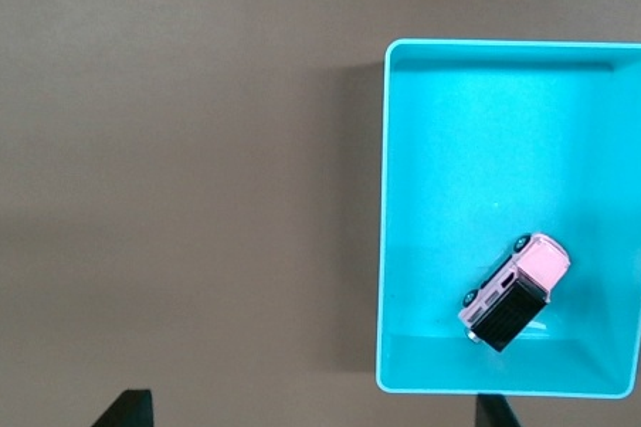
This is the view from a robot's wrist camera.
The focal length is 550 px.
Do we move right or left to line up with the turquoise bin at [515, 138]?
right

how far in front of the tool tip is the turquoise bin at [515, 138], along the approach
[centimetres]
40.1 centimetres

